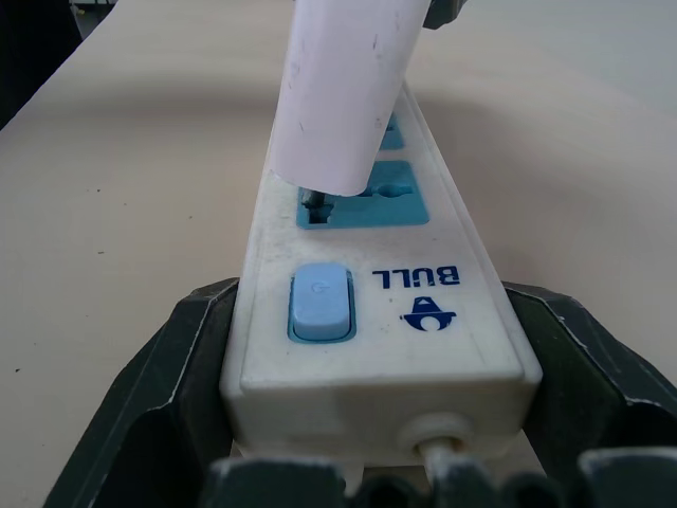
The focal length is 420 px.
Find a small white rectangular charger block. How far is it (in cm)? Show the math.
Position in the image: (339, 89)
Edges: (282, 80), (396, 100)
Size in pixels = √((396 - 282)² + (100 - 80)²) = 116 px
Actual size ≈ 2.2 cm
Distance from the camera = focal length × actual size / size in pixels = 420 × 2.2 / 116 = 8.0 cm
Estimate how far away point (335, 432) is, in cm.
7.4
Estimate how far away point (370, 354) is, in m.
0.07
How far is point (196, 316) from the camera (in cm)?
7.1
